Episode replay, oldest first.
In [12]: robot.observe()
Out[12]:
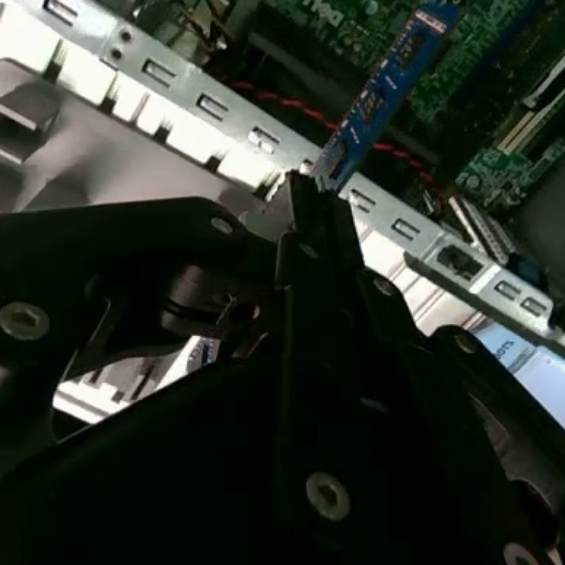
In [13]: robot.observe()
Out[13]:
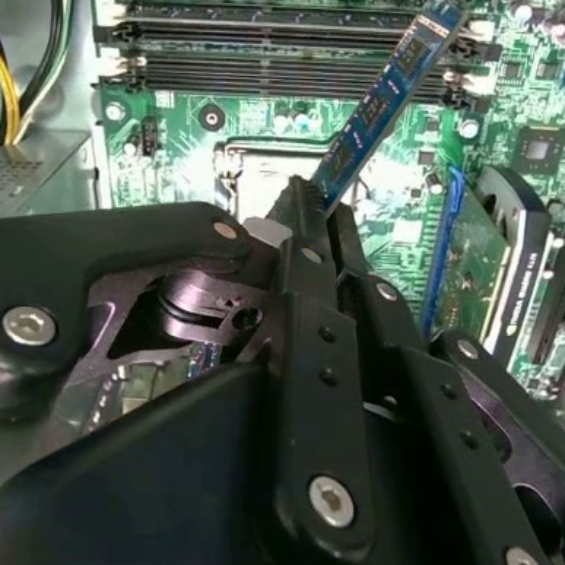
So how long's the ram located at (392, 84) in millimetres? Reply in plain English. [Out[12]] Somewhere around 56 millimetres.
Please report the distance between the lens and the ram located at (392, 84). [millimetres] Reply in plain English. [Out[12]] Close to 151 millimetres.
